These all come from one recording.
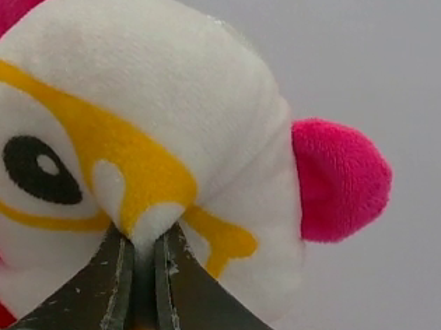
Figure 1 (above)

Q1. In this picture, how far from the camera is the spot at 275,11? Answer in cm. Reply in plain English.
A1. I'd estimate 41.9 centimeters.

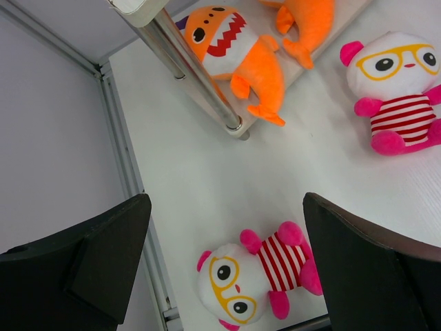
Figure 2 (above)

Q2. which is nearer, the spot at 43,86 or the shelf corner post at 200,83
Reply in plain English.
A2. The shelf corner post at 200,83 is closest.

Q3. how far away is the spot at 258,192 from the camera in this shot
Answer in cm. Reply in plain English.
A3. Its depth is about 49.0 centimeters.

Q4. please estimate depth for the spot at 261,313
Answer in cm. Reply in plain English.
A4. Approximately 40.4 centimeters.

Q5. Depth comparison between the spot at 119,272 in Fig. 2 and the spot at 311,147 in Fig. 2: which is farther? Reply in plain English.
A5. The more distant is the spot at 311,147 in Fig. 2.

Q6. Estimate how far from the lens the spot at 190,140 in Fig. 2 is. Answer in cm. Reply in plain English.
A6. Close to 55.9 centimeters.

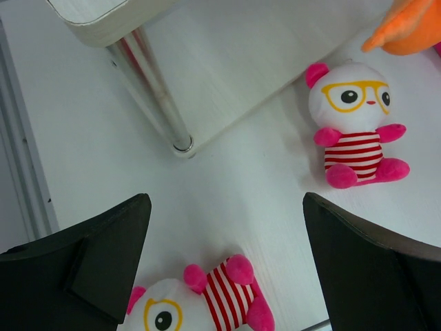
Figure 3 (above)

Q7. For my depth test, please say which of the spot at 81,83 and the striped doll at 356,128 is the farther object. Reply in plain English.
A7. The spot at 81,83 sits farther back.

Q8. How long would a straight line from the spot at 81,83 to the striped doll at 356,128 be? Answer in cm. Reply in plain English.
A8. Roughly 45.1 centimeters in a straight line.

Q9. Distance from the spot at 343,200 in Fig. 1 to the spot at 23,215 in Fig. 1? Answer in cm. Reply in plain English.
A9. Looks like 9.2 centimeters.

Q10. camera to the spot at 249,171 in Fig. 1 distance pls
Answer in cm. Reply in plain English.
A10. I'd estimate 15.2 centimeters.

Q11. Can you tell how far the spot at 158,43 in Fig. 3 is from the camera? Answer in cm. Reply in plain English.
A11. About 40.5 centimeters.

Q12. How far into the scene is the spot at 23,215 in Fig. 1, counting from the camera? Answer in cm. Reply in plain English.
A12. That's 14.7 centimeters.

